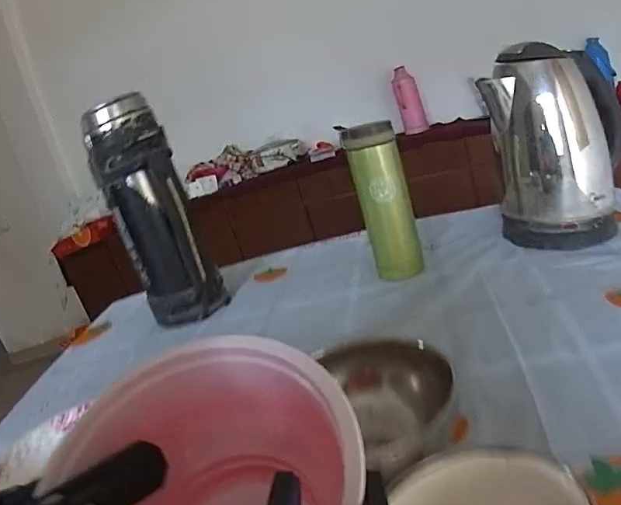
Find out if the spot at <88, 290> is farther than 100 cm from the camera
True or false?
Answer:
True.
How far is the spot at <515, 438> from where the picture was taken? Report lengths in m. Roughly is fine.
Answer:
0.26 m.
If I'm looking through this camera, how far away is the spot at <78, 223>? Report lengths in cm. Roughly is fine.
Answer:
263 cm.
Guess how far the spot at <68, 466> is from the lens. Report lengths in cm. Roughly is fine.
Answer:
14 cm.
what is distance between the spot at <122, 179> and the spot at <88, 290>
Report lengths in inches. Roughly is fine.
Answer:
95 in.
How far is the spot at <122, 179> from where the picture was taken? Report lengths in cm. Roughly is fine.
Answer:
59 cm.
